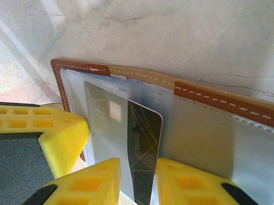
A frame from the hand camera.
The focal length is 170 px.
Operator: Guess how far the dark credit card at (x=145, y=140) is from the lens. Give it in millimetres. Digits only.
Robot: 87
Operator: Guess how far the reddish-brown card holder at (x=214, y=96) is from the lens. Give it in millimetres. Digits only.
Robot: 67
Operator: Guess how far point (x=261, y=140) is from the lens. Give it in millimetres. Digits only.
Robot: 62
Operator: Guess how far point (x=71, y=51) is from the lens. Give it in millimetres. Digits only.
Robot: 113
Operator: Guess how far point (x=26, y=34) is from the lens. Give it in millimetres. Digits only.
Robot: 135
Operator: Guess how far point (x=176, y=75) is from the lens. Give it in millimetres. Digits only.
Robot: 78
